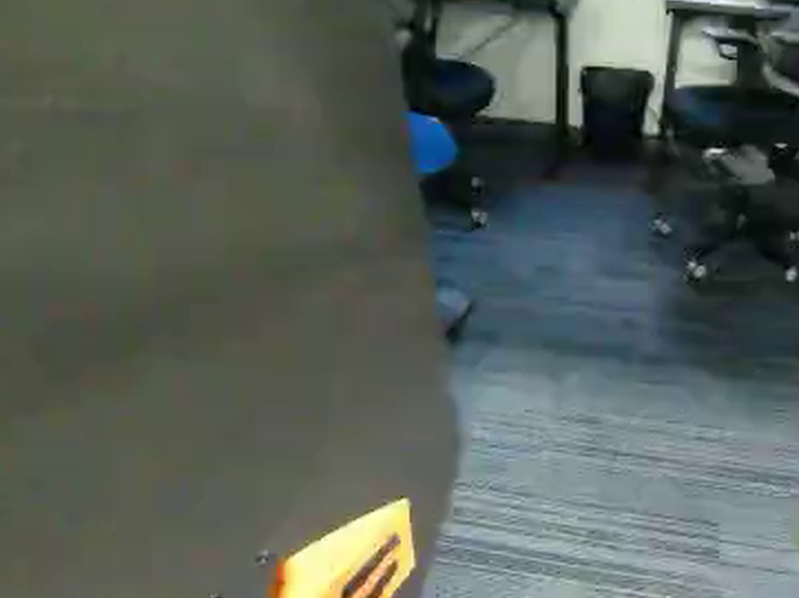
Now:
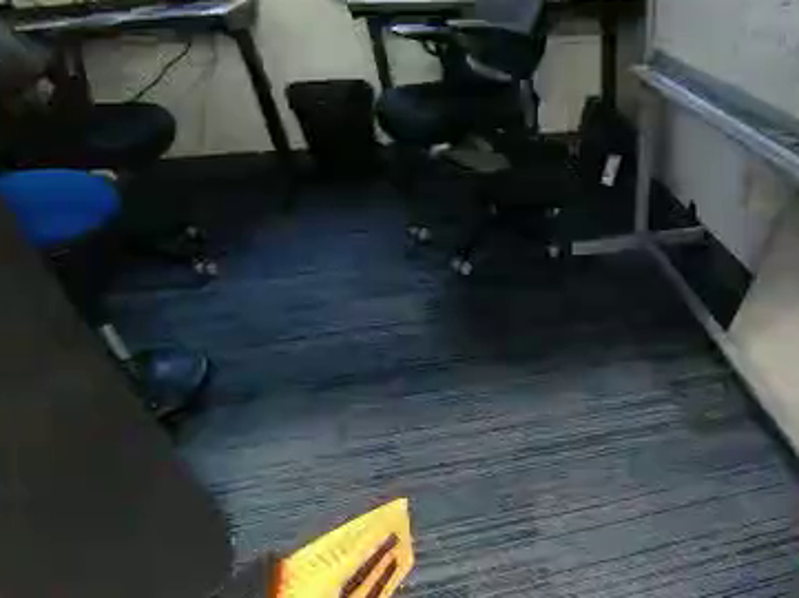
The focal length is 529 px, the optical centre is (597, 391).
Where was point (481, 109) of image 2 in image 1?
[773, 122]
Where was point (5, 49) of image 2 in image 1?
[387, 0]
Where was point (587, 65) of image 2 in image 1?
out of view
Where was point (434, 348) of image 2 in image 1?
[657, 342]
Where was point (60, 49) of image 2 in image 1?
[423, 5]
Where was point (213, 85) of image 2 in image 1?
[524, 56]
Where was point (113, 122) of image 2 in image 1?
[451, 79]
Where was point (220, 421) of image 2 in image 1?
[467, 355]
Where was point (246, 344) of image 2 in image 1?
[498, 292]
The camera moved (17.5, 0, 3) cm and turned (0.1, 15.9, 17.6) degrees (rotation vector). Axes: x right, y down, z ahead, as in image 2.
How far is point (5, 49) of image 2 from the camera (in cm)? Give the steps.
Match in image 1: (387, 0)
Lens distortion: too large to triangulate
Depth by eye ≈ 152.2 cm
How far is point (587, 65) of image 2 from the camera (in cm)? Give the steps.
Match in image 1: out of view, so can't triangulate
Depth by eye ≈ 280.1 cm
